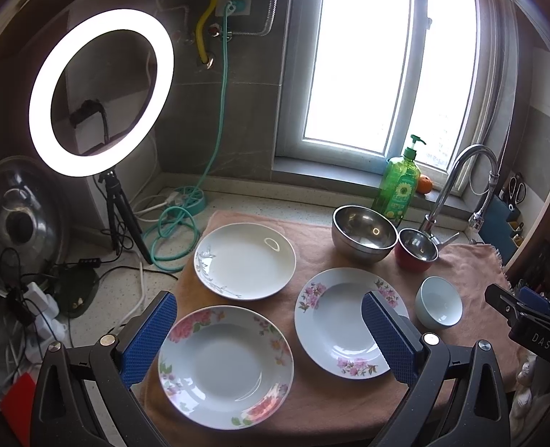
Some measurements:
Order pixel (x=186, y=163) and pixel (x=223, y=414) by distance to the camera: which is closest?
pixel (x=223, y=414)
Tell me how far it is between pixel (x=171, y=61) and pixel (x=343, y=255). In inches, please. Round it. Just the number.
19
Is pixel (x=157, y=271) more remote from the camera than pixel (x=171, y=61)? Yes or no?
Yes.
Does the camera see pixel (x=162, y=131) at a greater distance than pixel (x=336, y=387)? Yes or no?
Yes.
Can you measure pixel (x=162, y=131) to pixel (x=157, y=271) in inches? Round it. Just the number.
16
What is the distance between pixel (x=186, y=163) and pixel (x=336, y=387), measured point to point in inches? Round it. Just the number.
26
